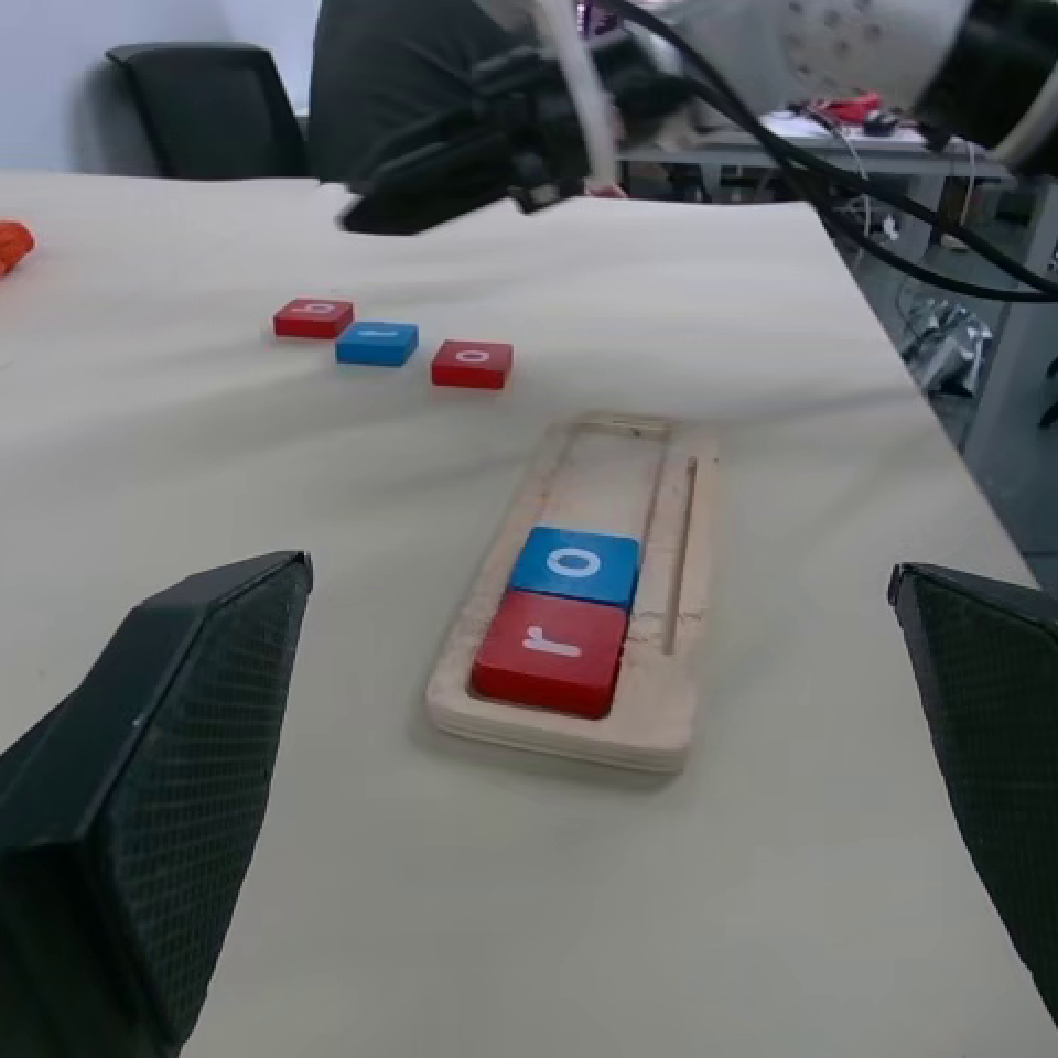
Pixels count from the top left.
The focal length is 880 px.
**Hey, can you tell me if the red block located at (549, 655) is wider than 4 centimeters?**
No

**camera frame: the location of the blue block located at (589, 567) relative to the red block located at (549, 655), as left/right, up/down, forward/back distances?**
1.0 centimeters to the right, 1.8 centimeters up, 2.8 centimeters forward

**Quick one: the blue block located at (589, 567) wider than 1 centimeter?**
Yes

